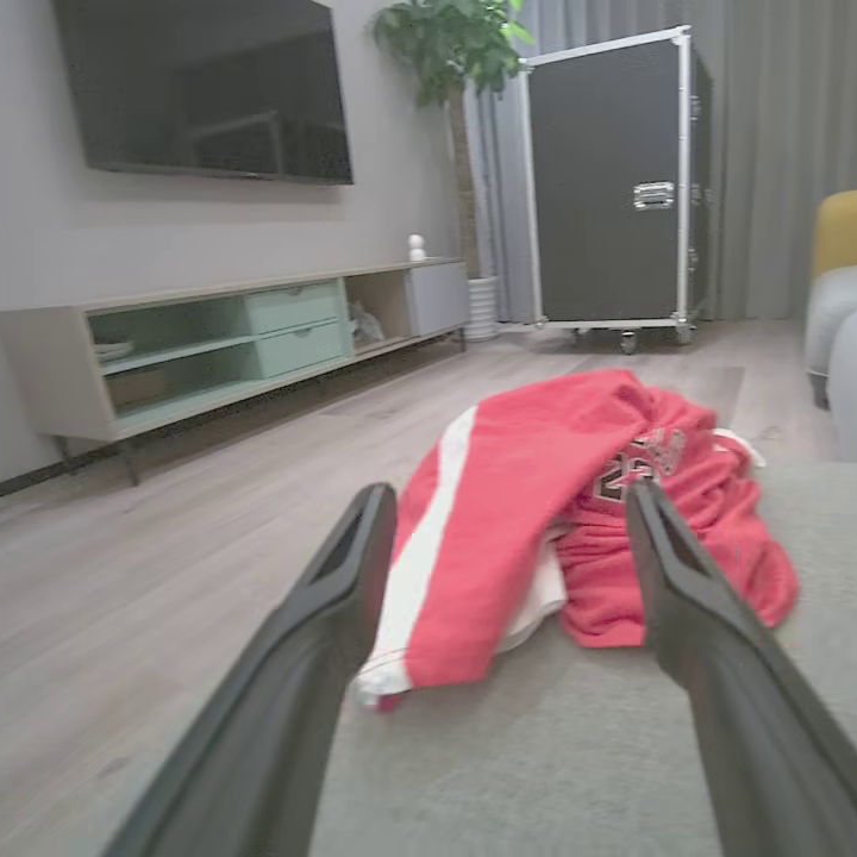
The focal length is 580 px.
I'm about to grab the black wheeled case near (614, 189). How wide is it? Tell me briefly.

About 73 cm across.

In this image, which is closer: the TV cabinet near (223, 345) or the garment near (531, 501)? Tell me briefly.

The garment, by the look of it.

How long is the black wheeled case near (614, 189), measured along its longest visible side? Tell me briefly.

Somewhere around 119 cm.

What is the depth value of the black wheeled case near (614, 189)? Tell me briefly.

Maybe 255 cm.

